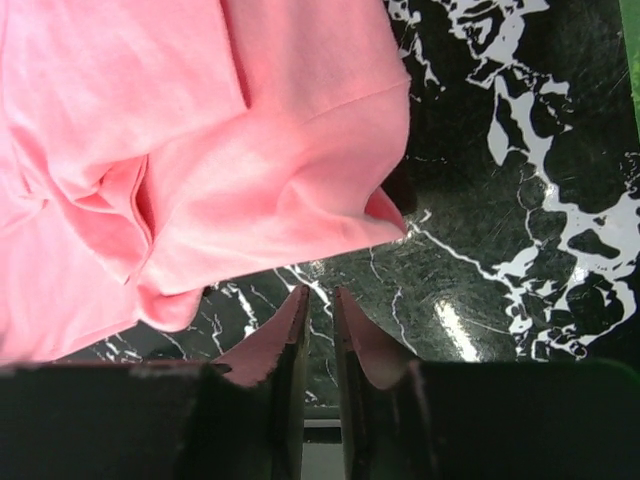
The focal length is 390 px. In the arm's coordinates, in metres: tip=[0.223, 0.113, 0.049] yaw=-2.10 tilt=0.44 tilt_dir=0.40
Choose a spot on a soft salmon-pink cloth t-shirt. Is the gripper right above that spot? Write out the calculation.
Soft salmon-pink cloth t-shirt: at (192, 144)
Going straight down, the gripper lands at: (340, 258)
Offset right in the image ≈ -0.068 m
Offset up in the image ≈ 0.041 m
Image right, in the arm's axes = (cos(yaw), sin(yaw)) = (cos(-2.10), sin(-2.10)) = (-0.505, -0.863)
Image up, in the arm's axes = (-sin(yaw), cos(yaw)) = (0.863, -0.505)
Move = offset right * image right + offset up * image up = -0.068 * (-0.505, -0.863) + 0.041 * (0.863, -0.505) = (0.070, 0.038) m
New position = tip + move = (0.223, 0.113) + (0.070, 0.038) = (0.293, 0.151) m
Distance to move = sqrt(0.070^2 + 0.038^2) = 0.080 m
Lined up (within 0.02 m)? 0.080 >= 0.02, so no
